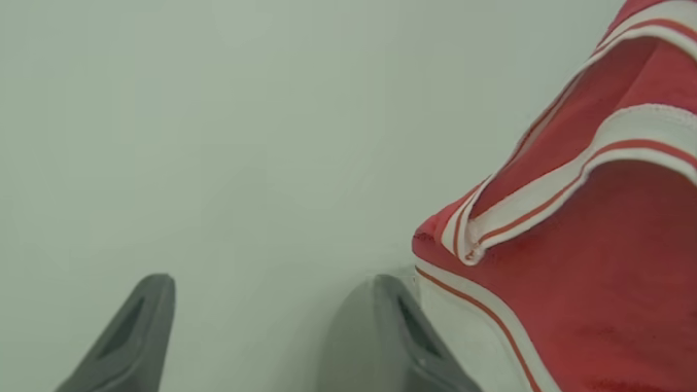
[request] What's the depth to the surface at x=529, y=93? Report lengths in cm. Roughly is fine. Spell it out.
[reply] ninety-one centimetres
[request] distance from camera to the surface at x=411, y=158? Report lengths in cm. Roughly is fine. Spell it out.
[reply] seventy-nine centimetres
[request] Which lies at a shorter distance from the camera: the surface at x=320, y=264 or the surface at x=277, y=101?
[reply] the surface at x=277, y=101
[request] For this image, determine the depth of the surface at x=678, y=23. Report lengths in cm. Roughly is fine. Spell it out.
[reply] twenty centimetres
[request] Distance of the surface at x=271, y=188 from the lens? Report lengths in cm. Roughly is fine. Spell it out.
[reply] sixty-six centimetres
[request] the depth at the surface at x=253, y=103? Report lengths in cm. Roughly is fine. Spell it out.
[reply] sixty-two centimetres
